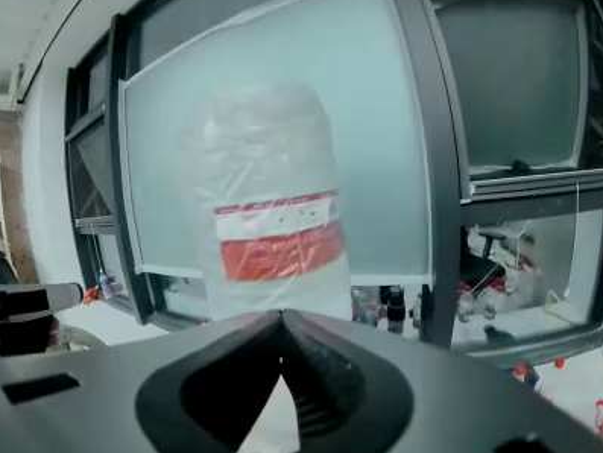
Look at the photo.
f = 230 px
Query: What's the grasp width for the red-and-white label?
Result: About 3.8 in across.
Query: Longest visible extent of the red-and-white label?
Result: I'd guess 6.6 in.
